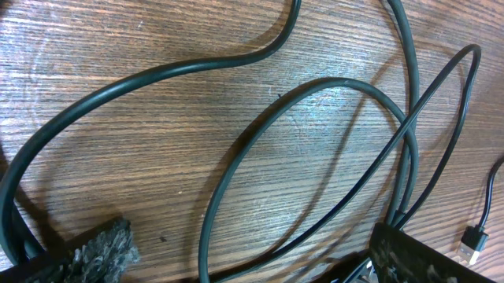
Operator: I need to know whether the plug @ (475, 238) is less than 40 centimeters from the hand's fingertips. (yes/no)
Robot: yes
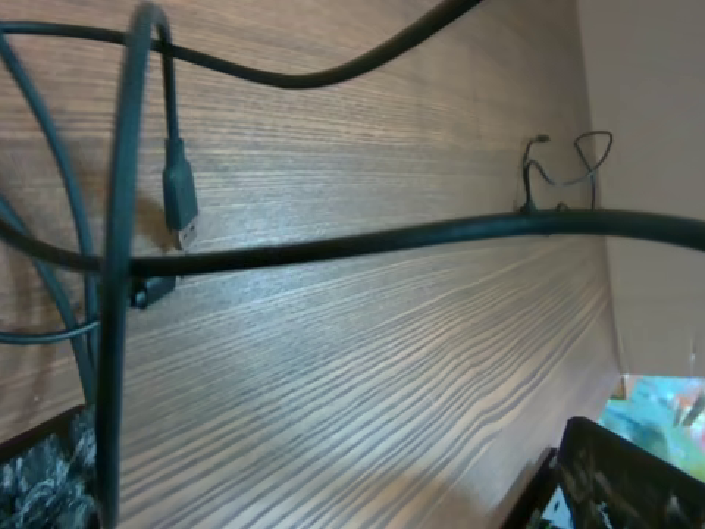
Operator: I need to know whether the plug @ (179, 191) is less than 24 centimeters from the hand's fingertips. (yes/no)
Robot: yes
